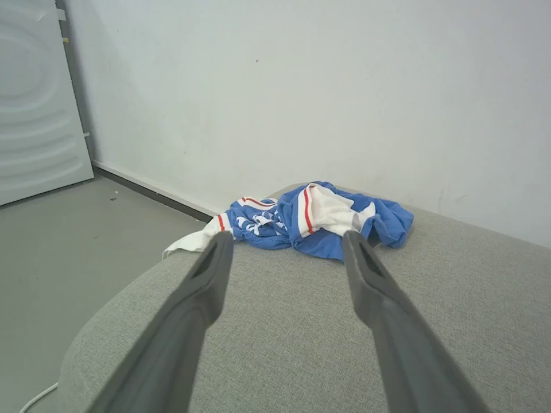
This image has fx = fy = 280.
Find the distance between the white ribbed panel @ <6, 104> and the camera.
1056 mm

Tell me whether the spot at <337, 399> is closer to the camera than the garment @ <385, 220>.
Yes

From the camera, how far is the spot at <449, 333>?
248 mm

